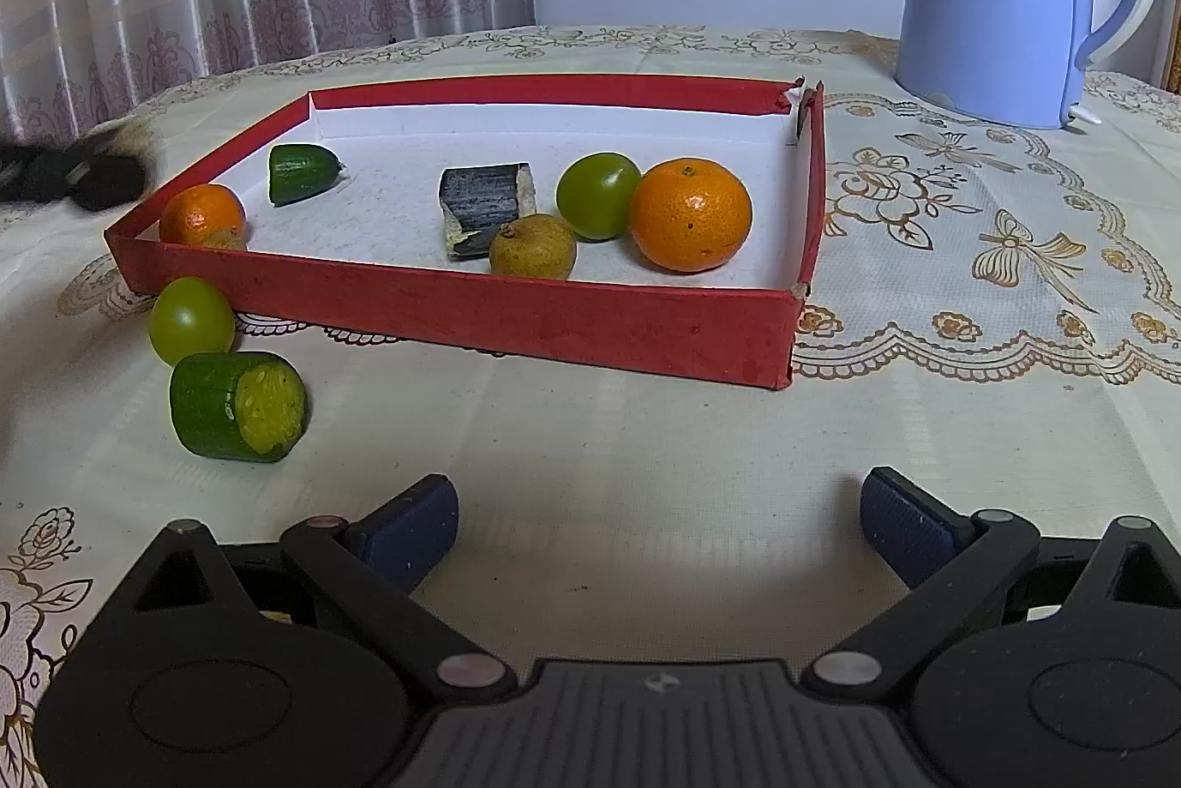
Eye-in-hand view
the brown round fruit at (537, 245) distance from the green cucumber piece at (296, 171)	168mm.
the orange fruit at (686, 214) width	43mm.
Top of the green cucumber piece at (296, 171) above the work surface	30mm.
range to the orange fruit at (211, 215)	234mm.
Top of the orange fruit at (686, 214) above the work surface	37mm.
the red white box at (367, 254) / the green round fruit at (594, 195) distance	102mm.
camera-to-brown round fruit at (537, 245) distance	211mm.
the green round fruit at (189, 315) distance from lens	180mm.
